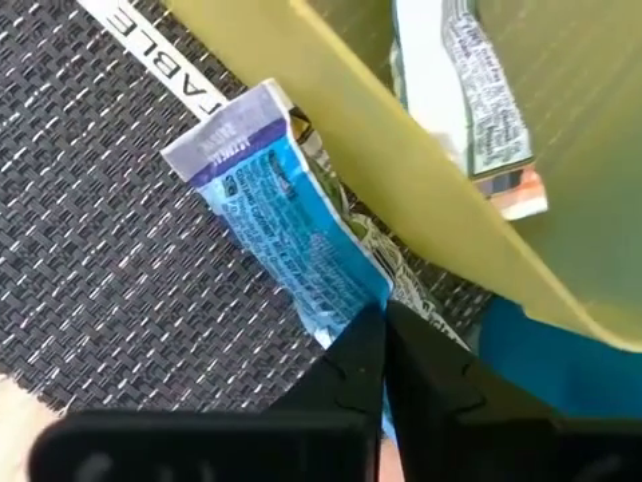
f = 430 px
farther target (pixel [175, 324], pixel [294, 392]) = pixel [175, 324]
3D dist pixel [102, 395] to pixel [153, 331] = 2 cm
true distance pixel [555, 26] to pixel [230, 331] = 14 cm
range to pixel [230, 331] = 12 cm
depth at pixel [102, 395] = 11 cm
